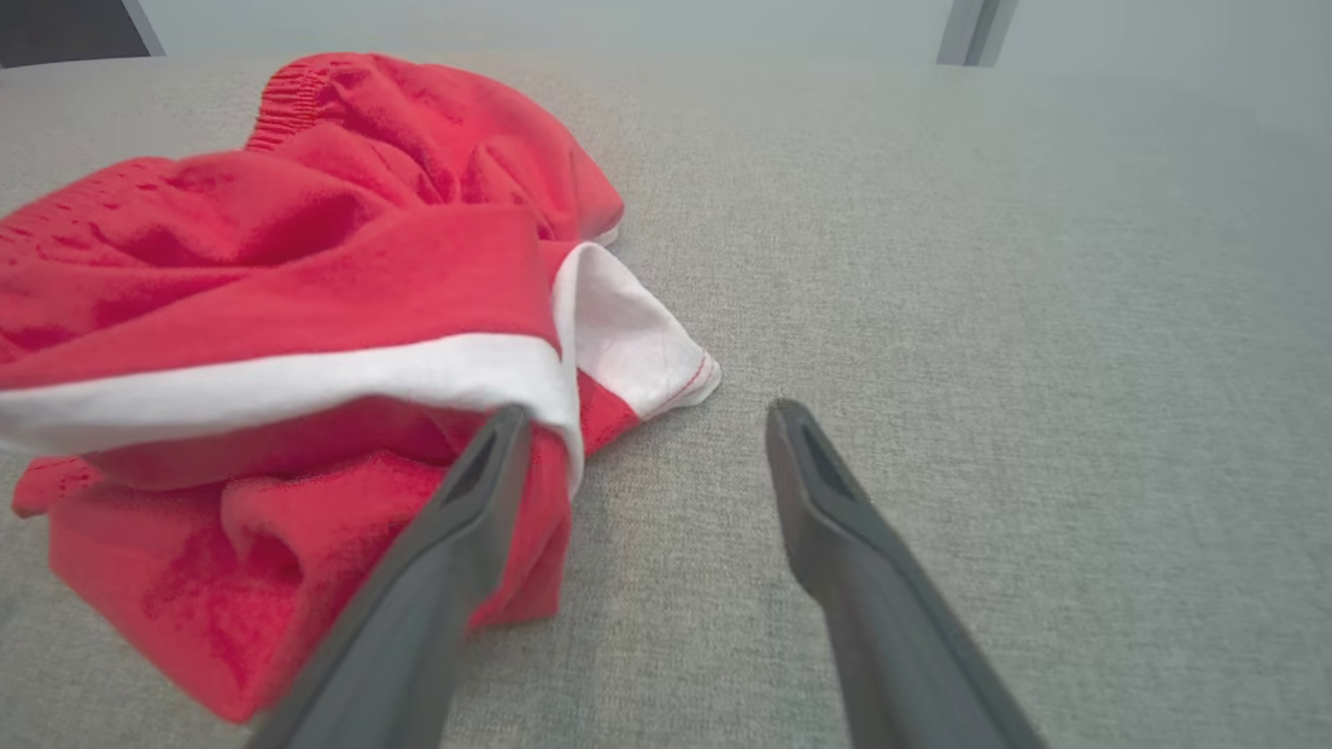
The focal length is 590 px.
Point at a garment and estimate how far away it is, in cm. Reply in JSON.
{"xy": [288, 284], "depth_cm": 10.7}
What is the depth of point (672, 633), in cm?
13.1
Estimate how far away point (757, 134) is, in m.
0.276
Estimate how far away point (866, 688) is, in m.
0.065
